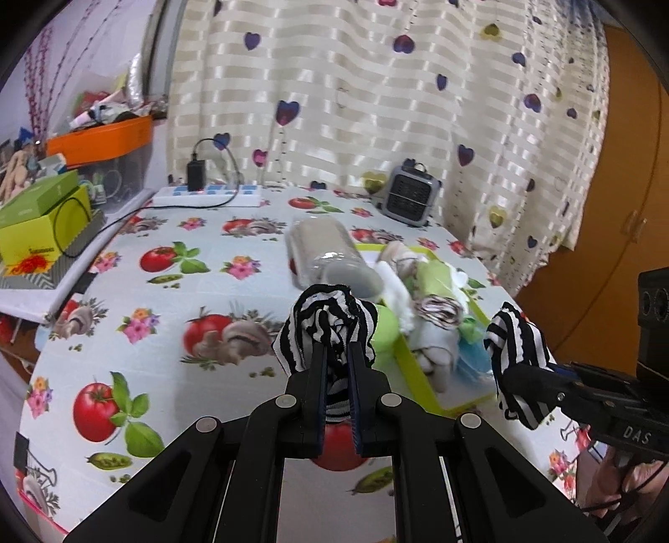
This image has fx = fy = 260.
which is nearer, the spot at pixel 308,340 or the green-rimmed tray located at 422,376 the spot at pixel 308,340
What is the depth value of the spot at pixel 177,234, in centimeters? ~39.2 centimeters
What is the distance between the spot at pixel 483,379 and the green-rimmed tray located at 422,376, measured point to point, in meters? ~0.095 meters
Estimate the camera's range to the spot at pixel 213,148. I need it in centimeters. ~52.3 centimeters
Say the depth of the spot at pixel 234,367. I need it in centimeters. ~23.5 centimeters
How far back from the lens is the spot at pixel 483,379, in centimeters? ~25.0 centimeters
